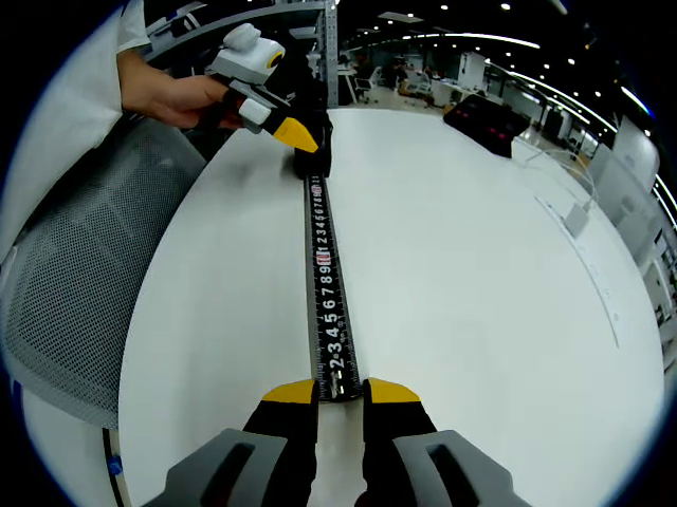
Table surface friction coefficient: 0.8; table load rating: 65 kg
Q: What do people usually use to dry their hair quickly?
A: A hair dryer
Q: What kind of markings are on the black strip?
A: Numbers
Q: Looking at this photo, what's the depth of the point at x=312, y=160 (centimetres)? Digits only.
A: 24.1
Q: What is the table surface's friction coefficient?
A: It is 0.8.
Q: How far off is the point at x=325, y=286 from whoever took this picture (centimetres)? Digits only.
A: 15.6
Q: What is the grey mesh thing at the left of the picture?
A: It looks like part of a mesh chair.
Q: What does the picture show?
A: A gripper is at one end of an extended measuring strip on a white table, while a person's hand holds another yellow-tipped device near the far end, with an office behind.
